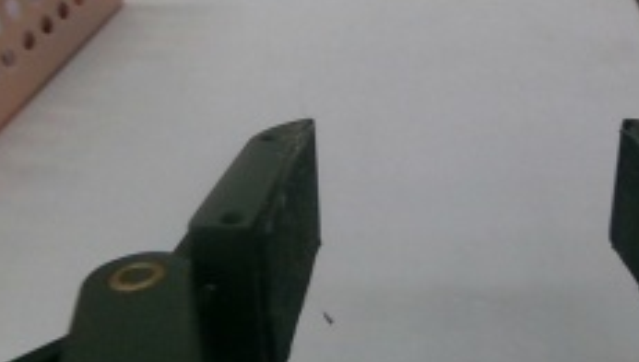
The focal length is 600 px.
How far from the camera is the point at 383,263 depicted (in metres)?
0.176

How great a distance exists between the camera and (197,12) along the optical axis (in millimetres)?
338

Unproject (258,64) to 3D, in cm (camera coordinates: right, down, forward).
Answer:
(-2.7, -5.4, 28.0)

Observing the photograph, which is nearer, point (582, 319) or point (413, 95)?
point (582, 319)

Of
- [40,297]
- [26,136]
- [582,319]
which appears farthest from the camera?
[26,136]

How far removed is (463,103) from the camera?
227mm

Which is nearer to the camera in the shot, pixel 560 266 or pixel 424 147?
pixel 560 266

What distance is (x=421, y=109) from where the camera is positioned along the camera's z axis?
0.230 metres

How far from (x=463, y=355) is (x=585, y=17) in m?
0.186

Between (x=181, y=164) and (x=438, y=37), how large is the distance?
0.416 ft

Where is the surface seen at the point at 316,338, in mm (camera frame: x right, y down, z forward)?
(0, 41, 162)

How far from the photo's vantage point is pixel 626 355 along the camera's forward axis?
0.451 ft

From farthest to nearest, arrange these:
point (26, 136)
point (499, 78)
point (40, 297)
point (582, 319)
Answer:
point (26, 136)
point (499, 78)
point (40, 297)
point (582, 319)

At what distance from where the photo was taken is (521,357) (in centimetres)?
14.4

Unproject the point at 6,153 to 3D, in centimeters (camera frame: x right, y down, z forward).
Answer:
(-12.2, -1.2, 26.1)

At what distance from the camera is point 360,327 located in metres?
0.162

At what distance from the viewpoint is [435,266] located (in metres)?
0.171

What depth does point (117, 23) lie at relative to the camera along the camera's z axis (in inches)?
13.61

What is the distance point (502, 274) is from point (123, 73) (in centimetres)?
20.9

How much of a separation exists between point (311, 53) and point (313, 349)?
0.157 metres

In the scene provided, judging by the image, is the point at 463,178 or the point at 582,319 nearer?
the point at 582,319

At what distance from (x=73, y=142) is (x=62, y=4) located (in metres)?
0.091

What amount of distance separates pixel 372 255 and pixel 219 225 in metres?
0.112
